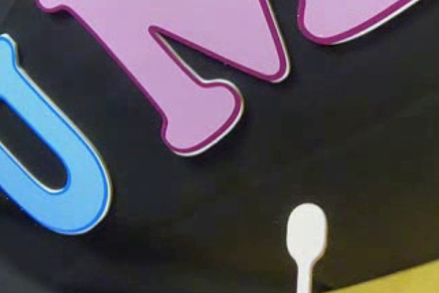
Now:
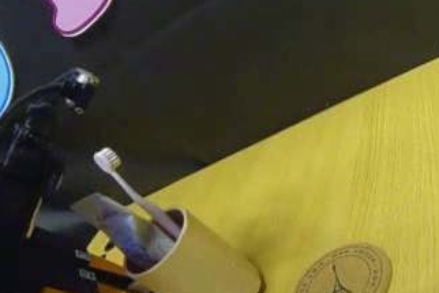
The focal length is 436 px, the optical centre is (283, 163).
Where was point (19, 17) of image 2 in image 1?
[116, 121]
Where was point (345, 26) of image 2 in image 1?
out of view
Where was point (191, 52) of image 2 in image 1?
[343, 183]
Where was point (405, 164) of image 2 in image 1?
out of view
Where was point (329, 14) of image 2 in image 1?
out of view
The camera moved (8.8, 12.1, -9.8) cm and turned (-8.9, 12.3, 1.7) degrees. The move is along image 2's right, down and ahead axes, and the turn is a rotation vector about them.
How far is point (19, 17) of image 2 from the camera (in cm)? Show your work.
In image 1: (116, 121)
Lens distortion: too large to triangulate
Estimated depth ~ 52.2 cm
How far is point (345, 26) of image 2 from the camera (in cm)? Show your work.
In image 1: out of view, so can't triangulate
Estimated depth ~ 51.9 cm
